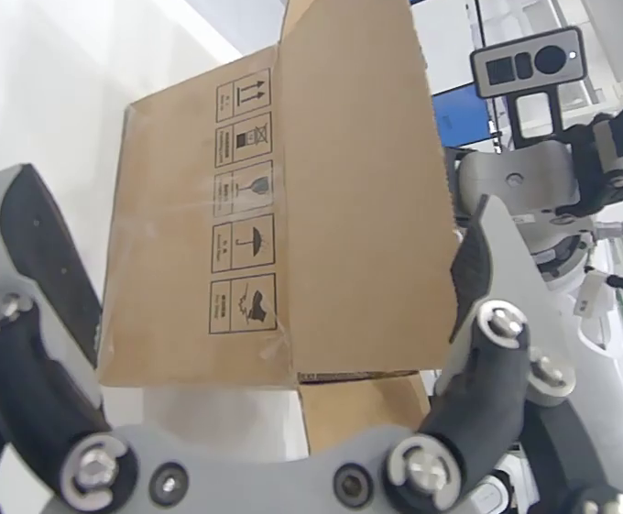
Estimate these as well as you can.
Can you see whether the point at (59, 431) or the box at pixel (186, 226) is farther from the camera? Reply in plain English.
Ranking the point at (59, 431) and the box at pixel (186, 226) by depth, the farther comes out as the box at pixel (186, 226).
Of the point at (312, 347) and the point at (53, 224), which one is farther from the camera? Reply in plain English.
From the camera's viewpoint, the farther of the point at (53, 224) and the point at (312, 347) is the point at (312, 347).
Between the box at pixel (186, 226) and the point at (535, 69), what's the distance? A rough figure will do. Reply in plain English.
The vector from the box at pixel (186, 226) to the point at (535, 69) has a length of 261 millimetres.
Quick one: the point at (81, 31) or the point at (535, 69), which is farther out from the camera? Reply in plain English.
In this photo, of the point at (535, 69) and the point at (81, 31), the more distant one is the point at (81, 31).
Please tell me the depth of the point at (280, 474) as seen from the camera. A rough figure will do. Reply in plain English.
From where the picture was taken, the point at (280, 474) is about 67 millimetres away.
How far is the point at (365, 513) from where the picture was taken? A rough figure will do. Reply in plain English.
The distance between the camera and the point at (365, 513) comes out to 64 millimetres.
